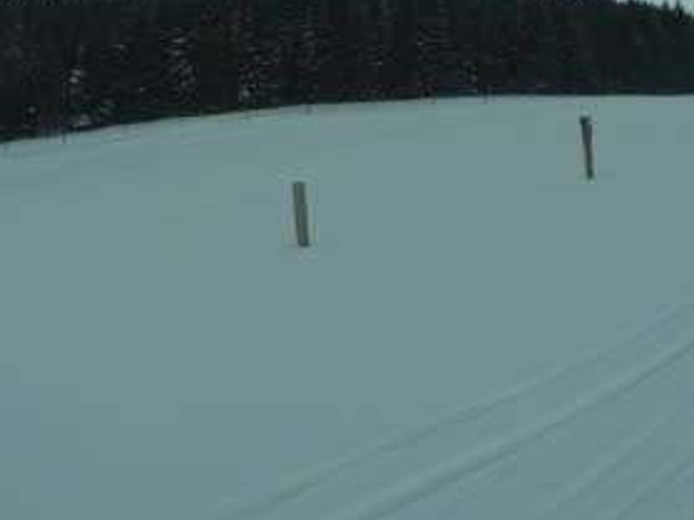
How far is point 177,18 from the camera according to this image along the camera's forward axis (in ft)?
185

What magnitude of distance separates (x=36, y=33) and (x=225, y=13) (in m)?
15.7

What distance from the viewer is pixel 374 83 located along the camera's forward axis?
56018mm

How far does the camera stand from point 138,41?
54.3m

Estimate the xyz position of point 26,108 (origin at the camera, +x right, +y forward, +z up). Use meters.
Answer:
(-24.57, 53.24, 11.77)

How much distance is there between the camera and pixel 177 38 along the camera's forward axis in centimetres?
5562

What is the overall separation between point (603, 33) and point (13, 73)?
56146 mm

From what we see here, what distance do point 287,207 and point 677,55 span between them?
77.7 m

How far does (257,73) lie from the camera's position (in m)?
55.8

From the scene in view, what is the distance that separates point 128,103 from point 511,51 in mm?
33876

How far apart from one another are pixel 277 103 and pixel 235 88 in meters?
3.73

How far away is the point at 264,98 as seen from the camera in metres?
55.5

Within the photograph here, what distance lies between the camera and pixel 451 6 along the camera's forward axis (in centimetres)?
6081

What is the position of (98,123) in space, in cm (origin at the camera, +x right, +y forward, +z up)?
(-1940, 5395, 1082)

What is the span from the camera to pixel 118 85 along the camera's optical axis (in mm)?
54124

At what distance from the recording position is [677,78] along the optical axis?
7490 cm

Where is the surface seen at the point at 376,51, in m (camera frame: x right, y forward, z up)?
(2.59, 56.26, 17.80)
